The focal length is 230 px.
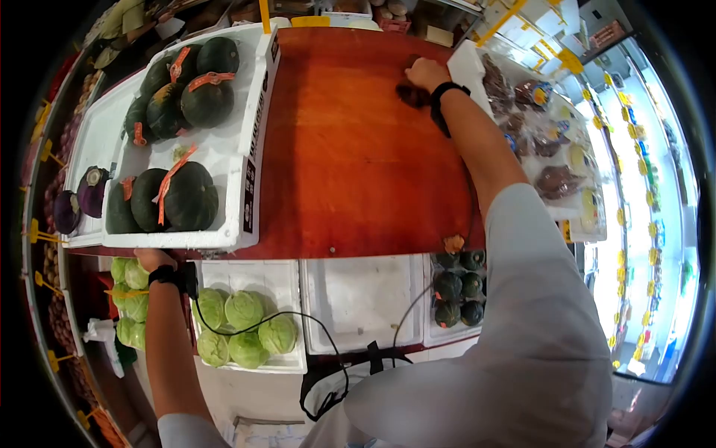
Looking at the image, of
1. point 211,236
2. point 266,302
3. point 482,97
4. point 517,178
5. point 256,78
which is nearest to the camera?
point 517,178

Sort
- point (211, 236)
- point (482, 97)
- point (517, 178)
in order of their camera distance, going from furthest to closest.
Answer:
1. point (482, 97)
2. point (211, 236)
3. point (517, 178)

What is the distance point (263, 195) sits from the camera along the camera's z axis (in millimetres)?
382

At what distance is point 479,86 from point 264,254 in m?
0.566

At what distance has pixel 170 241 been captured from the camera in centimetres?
24.2

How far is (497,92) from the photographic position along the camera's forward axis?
0.397 metres

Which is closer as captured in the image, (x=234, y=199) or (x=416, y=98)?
(x=234, y=199)

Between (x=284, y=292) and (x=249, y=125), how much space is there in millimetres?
622

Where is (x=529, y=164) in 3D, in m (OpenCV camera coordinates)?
(0.449, -0.183, 0.493)

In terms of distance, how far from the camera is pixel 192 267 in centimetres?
32.5

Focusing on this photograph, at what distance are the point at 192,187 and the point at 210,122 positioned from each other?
0.145 meters

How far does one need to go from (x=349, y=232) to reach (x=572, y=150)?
2.746 feet

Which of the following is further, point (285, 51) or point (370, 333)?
point (370, 333)

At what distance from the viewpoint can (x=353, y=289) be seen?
0.798m

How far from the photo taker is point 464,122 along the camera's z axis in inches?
10.56

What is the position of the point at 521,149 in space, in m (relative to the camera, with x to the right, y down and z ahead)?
(0.300, -0.159, 0.347)

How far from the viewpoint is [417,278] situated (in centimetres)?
83.3

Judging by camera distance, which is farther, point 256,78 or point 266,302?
point 266,302

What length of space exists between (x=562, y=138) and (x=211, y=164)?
0.818 meters

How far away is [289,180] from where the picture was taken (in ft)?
1.291

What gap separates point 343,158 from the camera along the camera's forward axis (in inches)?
16.36

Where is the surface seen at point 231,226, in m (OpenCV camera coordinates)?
(-0.177, -0.006, 0.266)

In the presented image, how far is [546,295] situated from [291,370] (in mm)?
807
